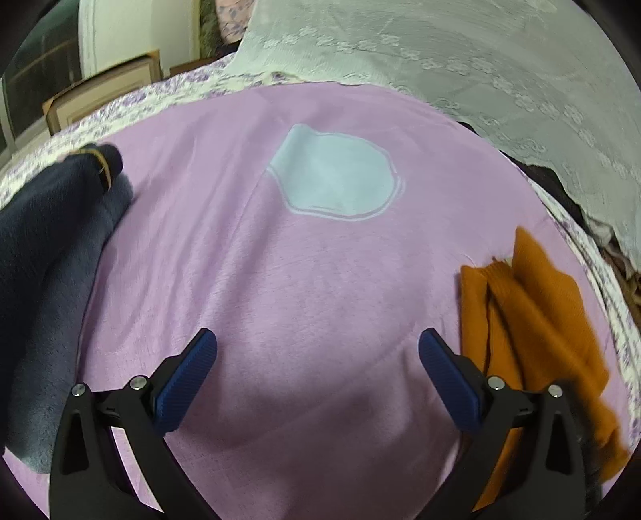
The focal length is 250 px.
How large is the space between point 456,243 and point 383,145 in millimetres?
170

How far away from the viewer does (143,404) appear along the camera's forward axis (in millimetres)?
53

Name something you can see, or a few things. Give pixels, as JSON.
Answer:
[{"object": "wooden box", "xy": [104, 92]}]

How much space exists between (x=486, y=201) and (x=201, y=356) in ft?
1.130

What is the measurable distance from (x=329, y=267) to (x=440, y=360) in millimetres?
104

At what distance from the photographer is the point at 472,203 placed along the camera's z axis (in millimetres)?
255

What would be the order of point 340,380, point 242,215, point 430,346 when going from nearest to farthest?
point 430,346
point 340,380
point 242,215

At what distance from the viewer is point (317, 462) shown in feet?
0.321

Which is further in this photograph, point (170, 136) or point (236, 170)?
point (170, 136)

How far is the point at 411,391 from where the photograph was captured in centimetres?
12.6

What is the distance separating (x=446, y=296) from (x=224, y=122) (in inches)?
13.38

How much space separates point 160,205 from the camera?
0.186 metres

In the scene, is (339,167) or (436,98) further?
(436,98)

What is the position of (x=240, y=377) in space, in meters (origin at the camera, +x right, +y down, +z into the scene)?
(-0.042, 0.063, 0.120)

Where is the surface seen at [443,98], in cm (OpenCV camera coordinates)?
(29.5, -38.4, 42.5)

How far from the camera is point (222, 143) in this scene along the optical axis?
25.1 cm

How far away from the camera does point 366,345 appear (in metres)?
0.142

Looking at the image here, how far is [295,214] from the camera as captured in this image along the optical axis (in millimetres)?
197
